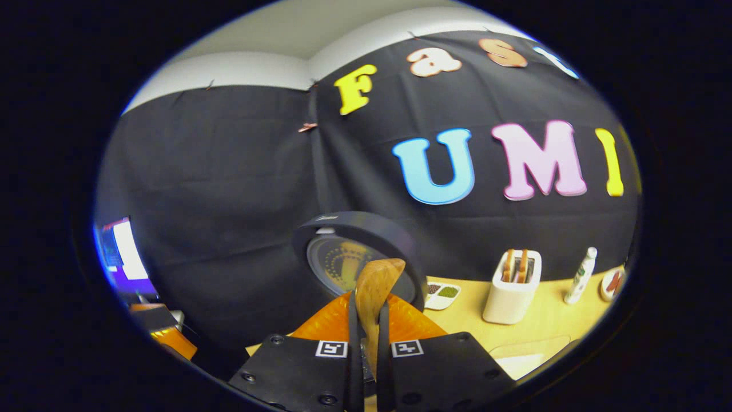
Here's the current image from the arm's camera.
Q: Give the depth of pixel (382, 321) relative to the camera. No need to be exact. Use a full sentence.
A: Pixel (382, 321) appears at a camera distance of 3 in.
Q: From where this photo was taken, how far away is pixel (500, 270)? No need to be exact. Use a full sentence.
A: From the lens, pixel (500, 270) is about 14 in away.
Q: At what distance from the camera does pixel (337, 218) appear? No need to be exact. Use a full sentence.
A: Looking through the camera, pixel (337, 218) is about 8 in away.
Q: Is pixel (285, 214) nearer to the point the photo was taken from than pixel (387, 233)?
A: No
Q: By what amount is pixel (354, 185) deeper than pixel (495, 169)? No need to be exact. Use a full sentence.
A: Relative to the camera, pixel (354, 185) is deeper than pixel (495, 169) by 13 in.
Q: how far is it pixel (337, 218) to pixel (382, 321)
No need to be exact. Use a full sentence.
A: The Euclidean distance from pixel (337, 218) to pixel (382, 321) measures 5 in.
